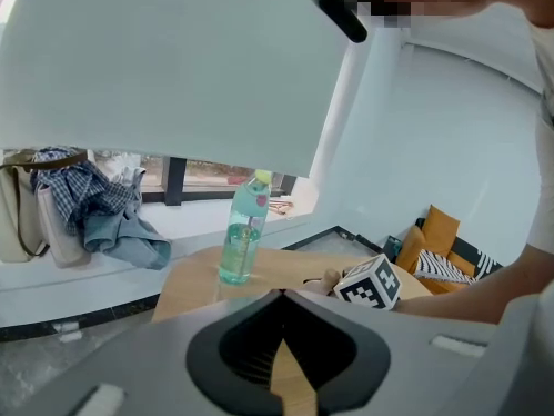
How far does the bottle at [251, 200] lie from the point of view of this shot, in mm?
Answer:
It's about 314 mm away.
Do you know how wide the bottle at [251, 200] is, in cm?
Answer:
Looks like 6.9 cm.
